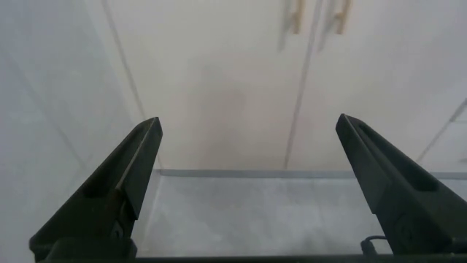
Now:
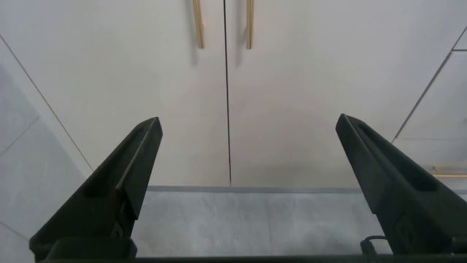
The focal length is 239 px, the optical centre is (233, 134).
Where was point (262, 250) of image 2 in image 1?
[314, 228]
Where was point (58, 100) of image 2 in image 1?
[149, 86]
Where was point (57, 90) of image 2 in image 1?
[151, 76]
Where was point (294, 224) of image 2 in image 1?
[340, 205]
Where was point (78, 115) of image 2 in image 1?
[163, 100]
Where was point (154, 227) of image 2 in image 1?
[211, 209]
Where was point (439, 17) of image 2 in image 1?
out of view
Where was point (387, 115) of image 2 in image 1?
[438, 100]
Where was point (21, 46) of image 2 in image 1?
[133, 36]
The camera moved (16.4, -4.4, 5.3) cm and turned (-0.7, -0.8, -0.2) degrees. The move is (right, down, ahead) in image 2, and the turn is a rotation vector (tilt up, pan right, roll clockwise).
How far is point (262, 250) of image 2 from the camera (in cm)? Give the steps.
Match in image 1: (314, 228)
Lens distortion: small
Corrected for the turn = (314, 228) rotated by (0.7, 0.8, 0.2) degrees = (317, 225)
Disparity in x = 317 − 262 = 55 px
Pixels from centre = 317 − 233 = 84 px
Depth = (focal length × move right − pixels from centre × move ahead) ÷ disparity = (239 × 16.4 − 84 × 5.3) ÷ 55 = (3919.6 − 445.2) ÷ 55 = 3474.4 ÷ 55 = 63.2 cm
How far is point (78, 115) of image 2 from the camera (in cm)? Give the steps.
Match in image 1: (163, 100)
Lens distortion: small
Corrected for the turn = (163, 100) rotated by (0.7, 0.8, 0.2) degrees = (167, 97)
Disparity in x = 167 − 78 = 89 px
Pixels from centre = 167 − 233 = -66 px
Depth = (focal length × move right − pixels from centre × move ahead) ÷ disparity = (239 × 16.4 − (-66) × 5.3) ÷ 89 = (3919.6 − (-349.8)) ÷ 89 = 4269.4 ÷ 89 = 48.0 cm
